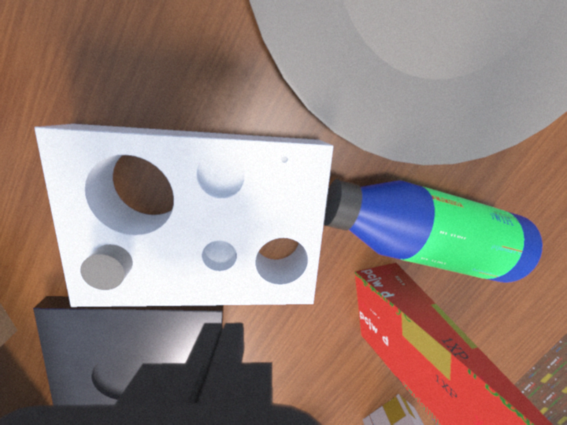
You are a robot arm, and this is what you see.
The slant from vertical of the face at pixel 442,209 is 47 degrees.
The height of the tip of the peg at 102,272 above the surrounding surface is 12 mm.
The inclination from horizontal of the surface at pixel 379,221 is 24 degrees.
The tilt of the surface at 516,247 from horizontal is 17 degrees.
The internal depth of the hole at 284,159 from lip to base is 4 mm.
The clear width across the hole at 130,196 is 45 mm.
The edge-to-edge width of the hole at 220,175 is 26 mm.
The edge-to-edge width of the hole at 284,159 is 4 mm.
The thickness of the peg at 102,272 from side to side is 22 mm.
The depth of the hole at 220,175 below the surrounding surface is 4 mm.
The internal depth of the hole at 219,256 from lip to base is 11 mm.
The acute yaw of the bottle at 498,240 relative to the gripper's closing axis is 16 degrees.
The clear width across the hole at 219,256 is 21 mm.
